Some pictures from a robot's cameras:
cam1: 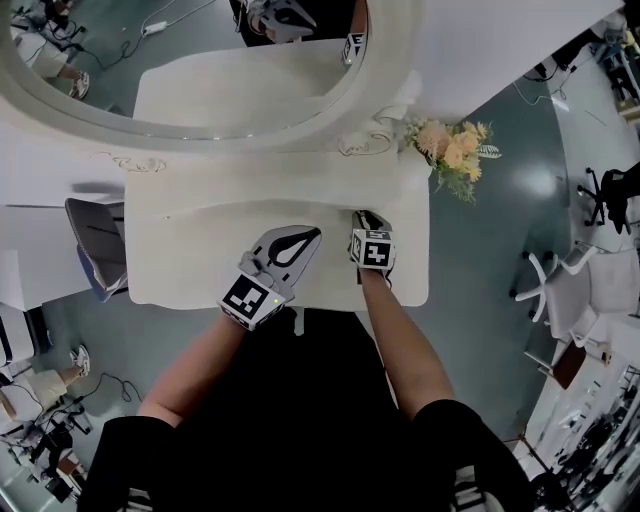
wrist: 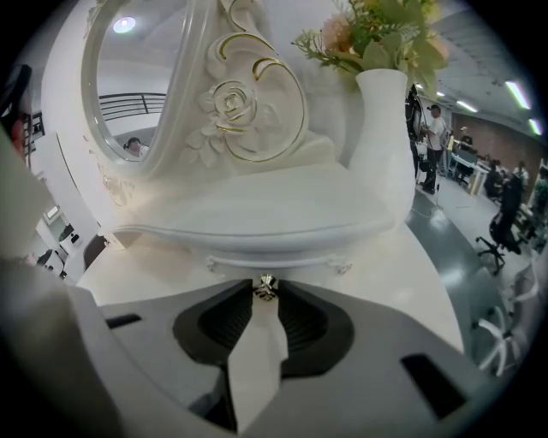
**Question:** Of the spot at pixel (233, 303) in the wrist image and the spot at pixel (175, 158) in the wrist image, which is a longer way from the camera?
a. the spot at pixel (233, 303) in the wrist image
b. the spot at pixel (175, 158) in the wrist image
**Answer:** b

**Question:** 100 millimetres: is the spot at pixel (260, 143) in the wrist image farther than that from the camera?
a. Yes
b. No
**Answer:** a

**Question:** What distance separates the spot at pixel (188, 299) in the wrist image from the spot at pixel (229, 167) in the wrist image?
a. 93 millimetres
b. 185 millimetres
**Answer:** b

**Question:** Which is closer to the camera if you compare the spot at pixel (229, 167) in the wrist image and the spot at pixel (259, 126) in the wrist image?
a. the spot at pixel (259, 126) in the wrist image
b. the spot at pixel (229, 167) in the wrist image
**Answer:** a

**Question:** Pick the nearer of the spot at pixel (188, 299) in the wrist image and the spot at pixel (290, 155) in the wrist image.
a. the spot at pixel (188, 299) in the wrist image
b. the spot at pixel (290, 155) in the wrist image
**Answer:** a

